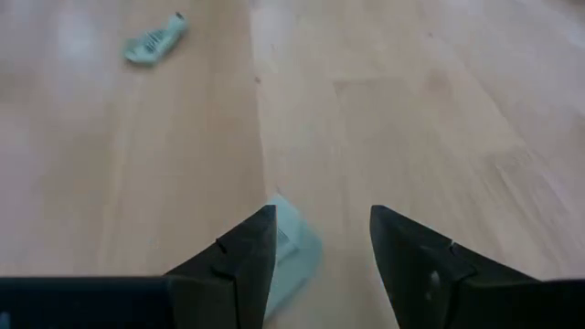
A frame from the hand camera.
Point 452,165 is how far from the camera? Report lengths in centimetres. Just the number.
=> 14.7
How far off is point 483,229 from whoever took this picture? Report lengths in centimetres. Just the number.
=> 12.6
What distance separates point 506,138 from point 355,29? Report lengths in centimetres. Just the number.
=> 12.9
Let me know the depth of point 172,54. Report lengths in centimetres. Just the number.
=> 19.7
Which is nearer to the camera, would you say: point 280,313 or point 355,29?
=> point 280,313
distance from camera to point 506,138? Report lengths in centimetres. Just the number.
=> 16.0
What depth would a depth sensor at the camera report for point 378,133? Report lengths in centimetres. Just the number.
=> 15.9
